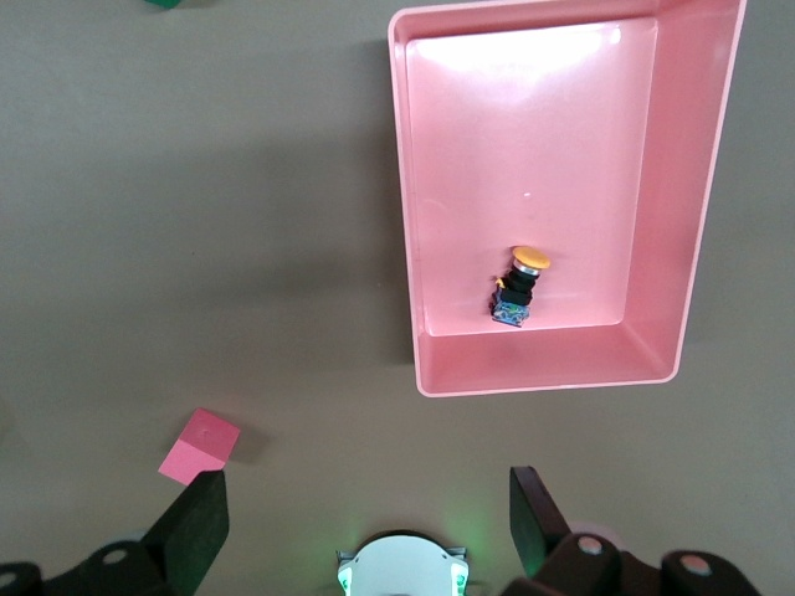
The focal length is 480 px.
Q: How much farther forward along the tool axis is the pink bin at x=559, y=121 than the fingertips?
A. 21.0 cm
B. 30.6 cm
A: B.
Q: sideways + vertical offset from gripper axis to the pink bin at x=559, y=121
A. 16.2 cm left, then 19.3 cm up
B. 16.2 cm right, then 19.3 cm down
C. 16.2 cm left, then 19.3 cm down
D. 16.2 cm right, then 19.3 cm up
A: D.
